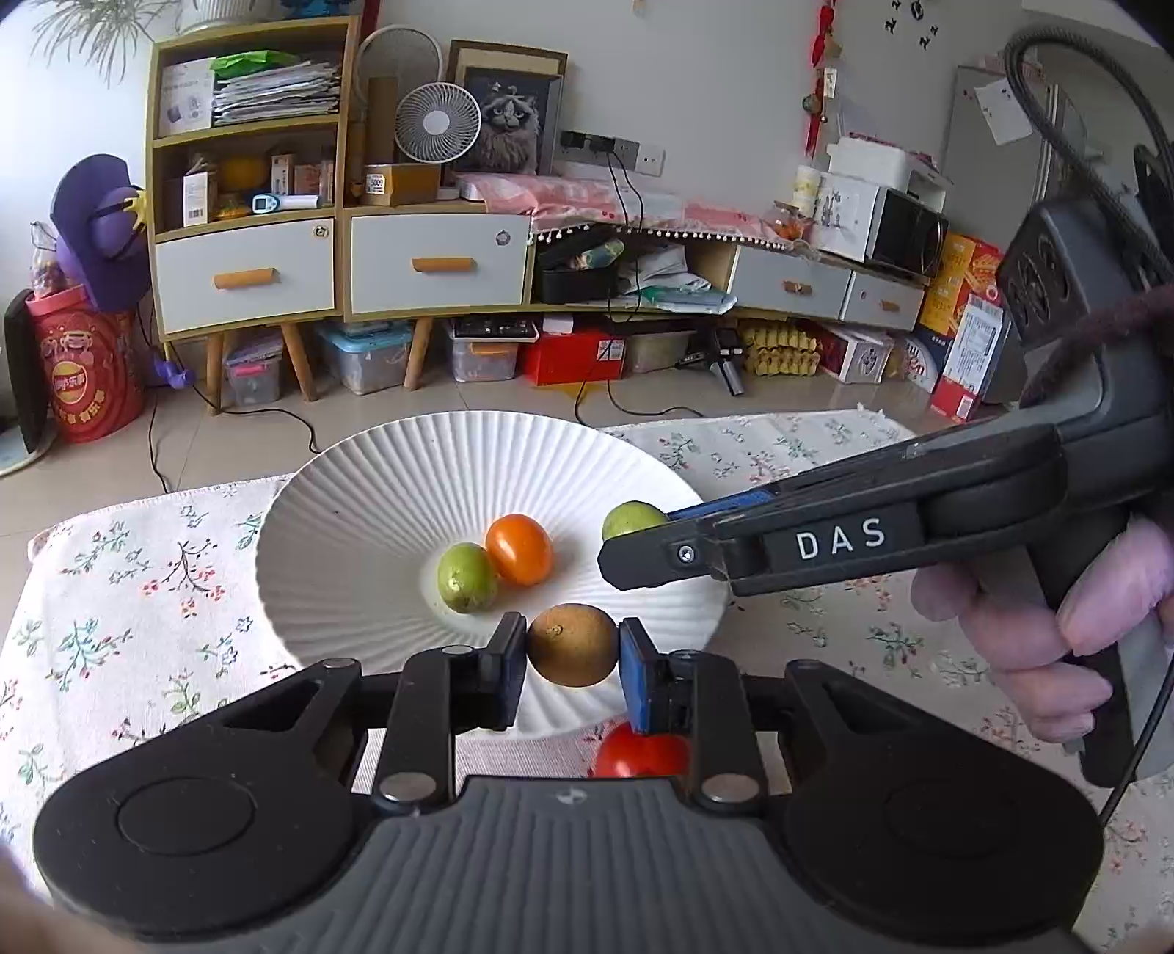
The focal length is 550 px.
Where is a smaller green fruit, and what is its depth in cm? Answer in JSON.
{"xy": [467, 577], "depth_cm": 22.8}
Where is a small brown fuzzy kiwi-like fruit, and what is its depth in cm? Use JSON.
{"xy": [573, 645], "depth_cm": 13.9}
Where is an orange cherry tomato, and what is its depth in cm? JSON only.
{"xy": [519, 550], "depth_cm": 24.5}
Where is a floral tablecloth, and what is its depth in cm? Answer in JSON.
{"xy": [133, 588], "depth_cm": 21.8}
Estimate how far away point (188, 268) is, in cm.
74.9
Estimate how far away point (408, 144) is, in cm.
90.7
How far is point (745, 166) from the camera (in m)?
1.34
